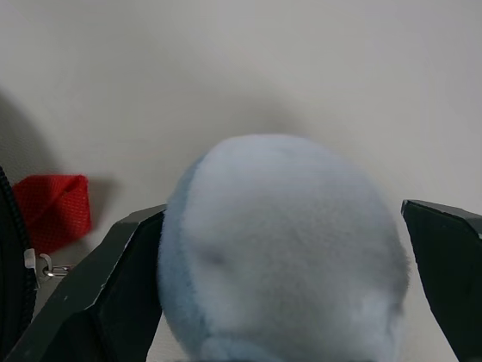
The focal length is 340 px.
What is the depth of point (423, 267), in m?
0.090
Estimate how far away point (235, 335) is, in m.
0.066
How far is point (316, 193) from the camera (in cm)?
7.9
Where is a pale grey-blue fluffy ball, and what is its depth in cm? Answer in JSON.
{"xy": [281, 248], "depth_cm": 7.3}
